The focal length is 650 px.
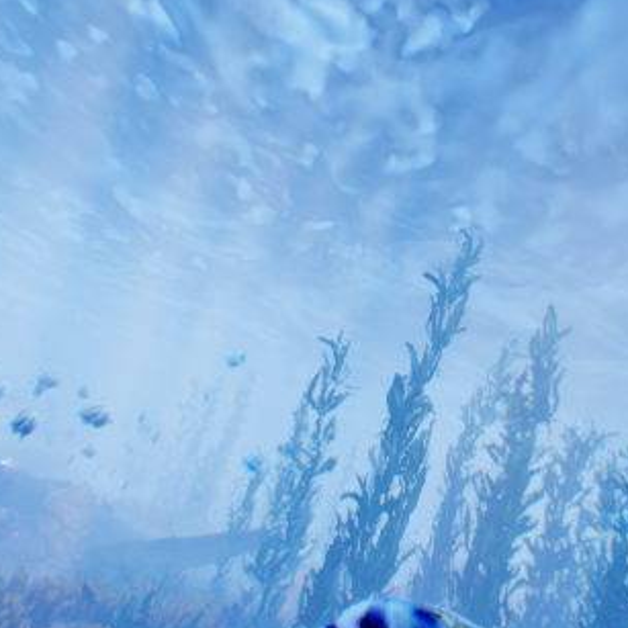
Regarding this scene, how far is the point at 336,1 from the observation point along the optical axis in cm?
1301

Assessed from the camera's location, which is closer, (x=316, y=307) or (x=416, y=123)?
(x=416, y=123)

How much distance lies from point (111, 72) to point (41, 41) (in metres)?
1.98

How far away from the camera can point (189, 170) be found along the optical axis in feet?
78.4

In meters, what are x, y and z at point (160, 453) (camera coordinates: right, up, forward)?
(-11.99, -11.15, 56.98)

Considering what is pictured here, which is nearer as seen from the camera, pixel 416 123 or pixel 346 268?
pixel 416 123

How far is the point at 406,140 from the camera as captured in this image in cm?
1667

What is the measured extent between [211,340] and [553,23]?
4417cm

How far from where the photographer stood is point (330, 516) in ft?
107

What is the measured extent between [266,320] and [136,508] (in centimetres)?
1552

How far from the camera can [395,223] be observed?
70.5ft

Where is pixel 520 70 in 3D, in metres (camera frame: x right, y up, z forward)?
(4.27, 5.01, 12.65)

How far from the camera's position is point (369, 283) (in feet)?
91.3

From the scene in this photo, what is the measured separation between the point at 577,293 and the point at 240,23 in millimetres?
13630

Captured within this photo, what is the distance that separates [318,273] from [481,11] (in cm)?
1798

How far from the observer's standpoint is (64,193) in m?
31.7

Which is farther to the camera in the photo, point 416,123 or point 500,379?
point 416,123

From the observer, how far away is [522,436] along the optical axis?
10.4 meters

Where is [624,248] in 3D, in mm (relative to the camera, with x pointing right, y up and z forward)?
(8847, 1874, 17343)

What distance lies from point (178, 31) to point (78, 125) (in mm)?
9016

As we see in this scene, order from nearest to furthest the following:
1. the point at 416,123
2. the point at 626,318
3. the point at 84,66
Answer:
1. the point at 416,123
2. the point at 84,66
3. the point at 626,318

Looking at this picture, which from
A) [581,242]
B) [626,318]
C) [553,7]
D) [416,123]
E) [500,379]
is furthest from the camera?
[626,318]

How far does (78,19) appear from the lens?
17.5 meters
